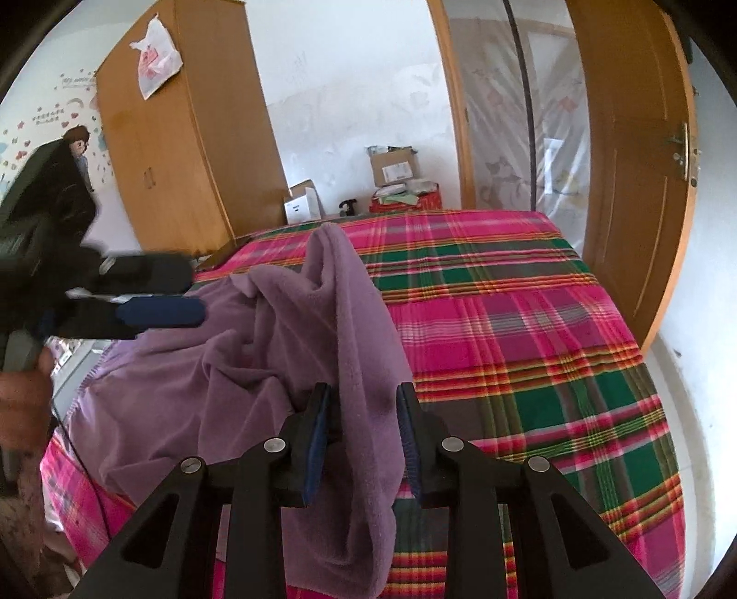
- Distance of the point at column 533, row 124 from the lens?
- 112.2 cm
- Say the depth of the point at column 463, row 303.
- 29.1 cm
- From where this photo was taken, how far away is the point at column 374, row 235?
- 48.9 cm
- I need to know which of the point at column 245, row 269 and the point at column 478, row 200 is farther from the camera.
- the point at column 478, row 200
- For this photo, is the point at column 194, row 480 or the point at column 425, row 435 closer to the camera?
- the point at column 194, row 480
